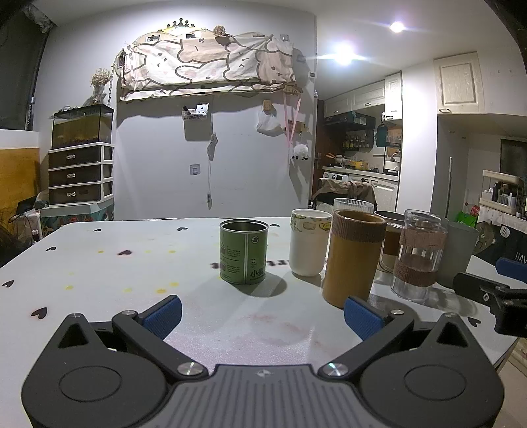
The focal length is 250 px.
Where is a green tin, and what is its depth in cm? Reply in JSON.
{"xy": [244, 252], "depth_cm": 34.3}
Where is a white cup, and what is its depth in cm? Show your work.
Pixel: (310, 242)
Edge pixels: (303, 276), (312, 209)
Apparent size = sqrt((312 - 303)^2 + (276 - 209)^2) = 68 px
Physical size ≈ 10.9 cm
Depth = focal length * physical size / apparent size = 250 * 10.9 / 68 = 40.1 cm
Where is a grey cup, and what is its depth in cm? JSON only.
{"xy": [459, 254], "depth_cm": 33.0}
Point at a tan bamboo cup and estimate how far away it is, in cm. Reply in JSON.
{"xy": [354, 262], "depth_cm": 28.5}
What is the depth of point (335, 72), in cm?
202.1
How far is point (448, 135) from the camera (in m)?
1.426
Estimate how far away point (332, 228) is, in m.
0.304
